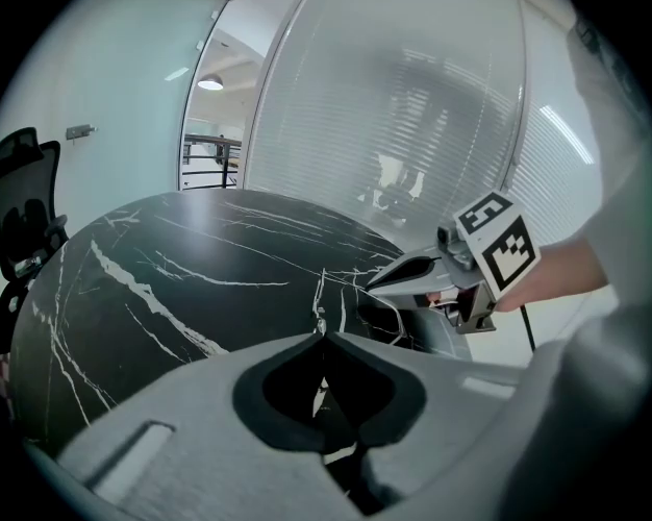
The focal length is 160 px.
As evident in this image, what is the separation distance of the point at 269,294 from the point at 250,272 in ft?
0.151

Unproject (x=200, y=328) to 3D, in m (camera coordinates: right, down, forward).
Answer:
(-0.117, 0.064, 0.116)

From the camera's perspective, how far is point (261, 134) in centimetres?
60.0

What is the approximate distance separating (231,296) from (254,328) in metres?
0.049

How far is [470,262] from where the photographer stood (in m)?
0.116

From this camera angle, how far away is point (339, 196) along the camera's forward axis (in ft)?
2.033

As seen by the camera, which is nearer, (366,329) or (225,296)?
(225,296)

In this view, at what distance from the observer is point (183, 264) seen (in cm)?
16.7

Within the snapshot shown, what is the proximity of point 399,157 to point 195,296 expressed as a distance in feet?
2.221

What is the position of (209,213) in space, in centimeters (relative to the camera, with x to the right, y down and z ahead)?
(-26.3, -10.7, 30.0)

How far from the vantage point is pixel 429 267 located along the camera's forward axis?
162 mm

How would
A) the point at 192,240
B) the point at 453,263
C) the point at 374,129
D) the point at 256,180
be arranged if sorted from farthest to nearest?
1. the point at 256,180
2. the point at 374,129
3. the point at 192,240
4. the point at 453,263

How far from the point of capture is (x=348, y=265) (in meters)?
0.290

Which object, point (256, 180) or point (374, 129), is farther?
point (256, 180)

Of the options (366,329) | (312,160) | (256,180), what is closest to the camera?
(366,329)

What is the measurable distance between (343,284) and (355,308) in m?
0.046

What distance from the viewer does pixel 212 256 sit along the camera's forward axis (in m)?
0.198

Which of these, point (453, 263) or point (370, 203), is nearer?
point (453, 263)

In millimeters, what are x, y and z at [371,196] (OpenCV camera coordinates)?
(177, -251, 578)

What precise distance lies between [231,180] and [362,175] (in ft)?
6.836

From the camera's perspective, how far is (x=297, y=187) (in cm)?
66.1

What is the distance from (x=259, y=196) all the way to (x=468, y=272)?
572mm

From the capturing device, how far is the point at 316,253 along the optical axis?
0.289m
